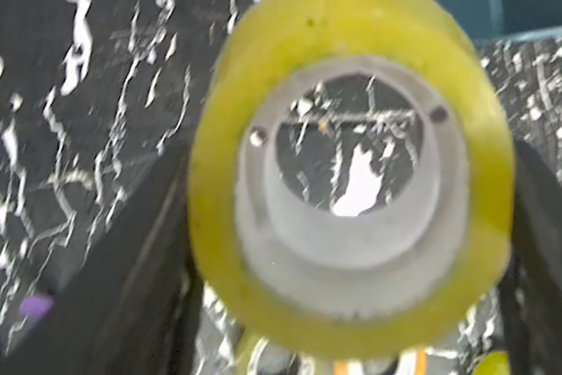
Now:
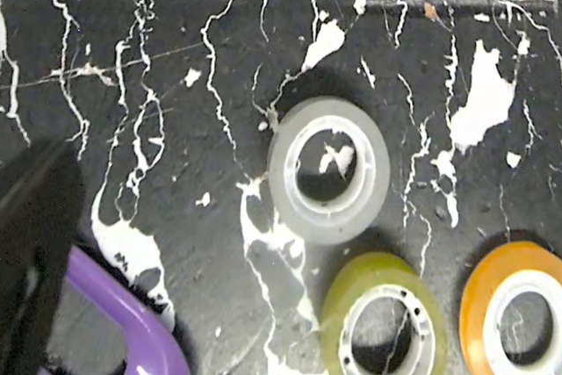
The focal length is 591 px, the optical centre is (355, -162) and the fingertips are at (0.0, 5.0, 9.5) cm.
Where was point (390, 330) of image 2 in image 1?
[283, 363]
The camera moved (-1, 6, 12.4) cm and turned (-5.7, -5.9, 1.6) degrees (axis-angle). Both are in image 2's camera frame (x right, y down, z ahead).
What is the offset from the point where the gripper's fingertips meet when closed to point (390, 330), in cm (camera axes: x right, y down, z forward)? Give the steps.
Same point in image 1: (283, 363)
Lens distortion: small, but non-square pixels can throw off triangulation
Depth by eye ≈ 22.7 cm
Right of the camera ≈ 1.4 cm
Down from the camera ≈ 17.8 cm
Offset = (right, down, depth) - fingertips = (1.4, 17.8, 22.7) - (0.0, 5.0, 9.5) = (1.4, 12.8, 13.2) cm
Between the fingers? no
